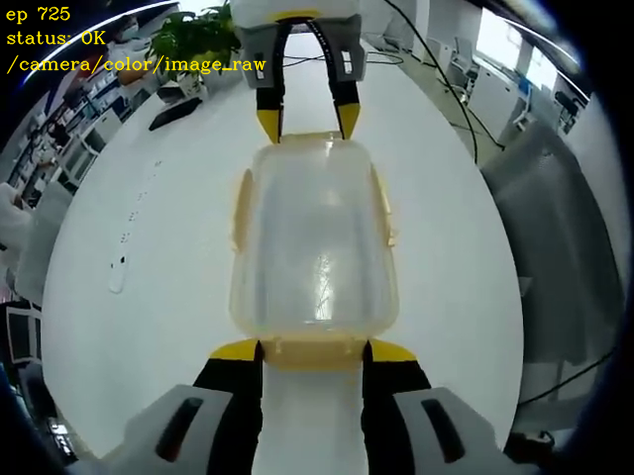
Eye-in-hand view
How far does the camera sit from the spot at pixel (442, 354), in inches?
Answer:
~6.3 inches.
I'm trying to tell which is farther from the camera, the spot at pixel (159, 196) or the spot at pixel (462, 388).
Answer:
The spot at pixel (159, 196).
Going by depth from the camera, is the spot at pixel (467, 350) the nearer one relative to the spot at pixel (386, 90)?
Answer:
Yes.
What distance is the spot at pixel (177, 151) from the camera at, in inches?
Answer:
~12.7 inches.
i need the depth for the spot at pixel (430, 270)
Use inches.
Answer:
~7.8 inches.
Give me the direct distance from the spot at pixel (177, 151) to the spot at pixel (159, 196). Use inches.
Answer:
~4.6 inches.
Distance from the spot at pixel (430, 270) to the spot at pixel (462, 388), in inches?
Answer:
~5.6 inches.
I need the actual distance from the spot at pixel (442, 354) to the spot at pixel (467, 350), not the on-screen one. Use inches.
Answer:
~1.4 inches.
